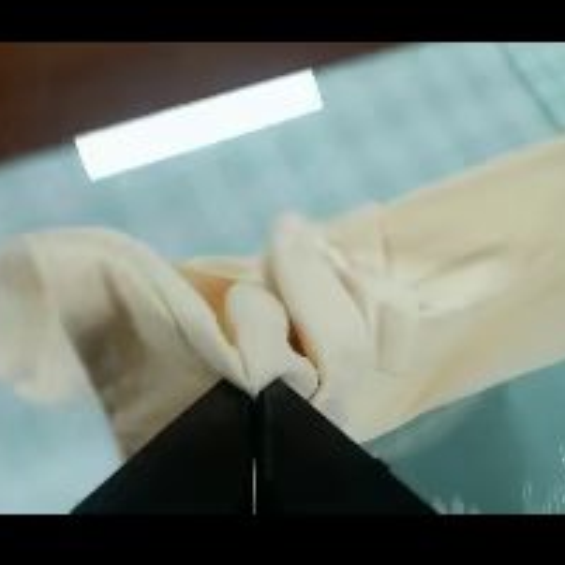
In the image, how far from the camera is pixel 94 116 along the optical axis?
68.6cm

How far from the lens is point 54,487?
536 mm

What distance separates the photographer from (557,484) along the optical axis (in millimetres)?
680

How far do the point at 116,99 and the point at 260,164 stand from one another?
0.539 ft

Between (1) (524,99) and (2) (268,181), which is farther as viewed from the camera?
(1) (524,99)

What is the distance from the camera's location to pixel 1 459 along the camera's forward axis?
531 mm

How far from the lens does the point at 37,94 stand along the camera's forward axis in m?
0.677

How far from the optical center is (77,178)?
2.128ft

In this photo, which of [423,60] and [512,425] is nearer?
[512,425]

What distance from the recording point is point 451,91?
33.86 inches

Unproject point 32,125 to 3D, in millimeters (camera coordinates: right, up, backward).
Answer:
(-246, 155, -659)

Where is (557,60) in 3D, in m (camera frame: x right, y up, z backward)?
(0.383, 0.309, -0.954)

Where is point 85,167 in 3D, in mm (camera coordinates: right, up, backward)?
(-193, 113, -658)

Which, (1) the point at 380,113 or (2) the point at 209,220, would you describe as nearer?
(2) the point at 209,220

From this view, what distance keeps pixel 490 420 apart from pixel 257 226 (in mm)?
307

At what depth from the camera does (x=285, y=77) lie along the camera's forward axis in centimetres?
79.7

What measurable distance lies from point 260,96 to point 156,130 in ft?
0.445

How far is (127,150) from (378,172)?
10.99 inches

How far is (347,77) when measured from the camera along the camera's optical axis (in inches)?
32.16

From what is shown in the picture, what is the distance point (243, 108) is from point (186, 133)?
0.258 ft

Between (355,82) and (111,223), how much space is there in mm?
358
